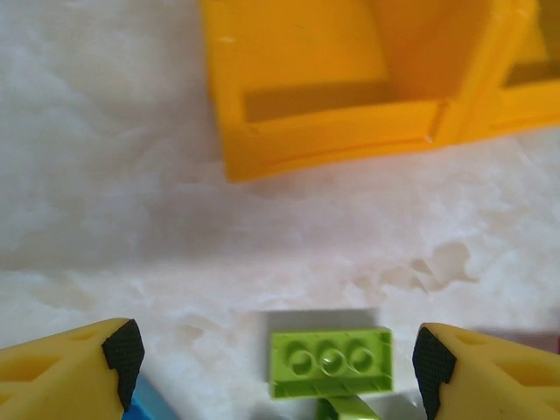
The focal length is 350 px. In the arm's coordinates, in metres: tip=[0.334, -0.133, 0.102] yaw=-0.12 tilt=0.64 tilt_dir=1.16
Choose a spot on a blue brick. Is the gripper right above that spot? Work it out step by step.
Blue brick: at (153, 407)
Going straight down, the gripper lands at: (241, 303)
Offset right in the image ≈ -0.041 m
Offset up in the image ≈ -0.045 m
Image right, in the arm's axes = (cos(yaw), sin(yaw)) = (cos(-0.12), sin(-0.12)) = (0.993, -0.120)
Image up, in the arm's axes = (-sin(yaw), cos(yaw)) = (0.120, 0.993)
Move = offset right * image right + offset up * image up = -0.041 * (0.993, -0.120) + (-0.045) * (0.120, 0.993) = (-0.046, -0.040) m
Target = tip + move = (0.334, -0.133) + (-0.046, -0.040) = (0.288, -0.173) m
Length of the move = sqrt((-0.046)^2 + (-0.040)^2) = 0.061 m
Lined up (within 0.02 m)? 0.061 >= 0.02, so no
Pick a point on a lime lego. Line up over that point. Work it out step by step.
Lime lego: at (332, 360)
Going straight down, the gripper lands at: (241, 303)
Offset right in the image ≈ 0.046 m
Offset up in the image ≈ -0.029 m
Image right, in the arm's axes = (cos(yaw), sin(yaw)) = (cos(-0.12), sin(-0.12)) = (0.993, -0.120)
Image up, in the arm's axes = (-sin(yaw), cos(yaw)) = (0.120, 0.993)
Move = offset right * image right + offset up * image up = 0.046 * (0.993, -0.120) + (-0.029) * (0.120, 0.993) = (0.042, -0.034) m
Target = tip + move = (0.334, -0.133) + (0.042, -0.034) = (0.376, -0.167) m
Length of the move = sqrt(0.042^2 + (-0.034)^2) = 0.054 m
Already lined up (within 0.02 m)? 0.054 >= 0.02, so no
